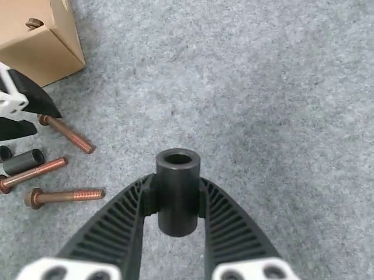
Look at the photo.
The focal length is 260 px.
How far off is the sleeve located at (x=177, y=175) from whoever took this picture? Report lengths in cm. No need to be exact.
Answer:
I'd say 11 centimetres.
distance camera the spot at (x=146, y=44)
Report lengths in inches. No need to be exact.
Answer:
About 12 inches from the camera.
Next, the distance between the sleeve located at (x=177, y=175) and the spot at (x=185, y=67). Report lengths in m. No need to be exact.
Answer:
Around 0.21 metres.
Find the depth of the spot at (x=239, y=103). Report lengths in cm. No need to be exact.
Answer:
Approximately 27 centimetres.
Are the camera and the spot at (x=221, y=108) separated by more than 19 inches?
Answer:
No
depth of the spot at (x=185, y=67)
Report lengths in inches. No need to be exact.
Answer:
I'd estimate 11 inches.
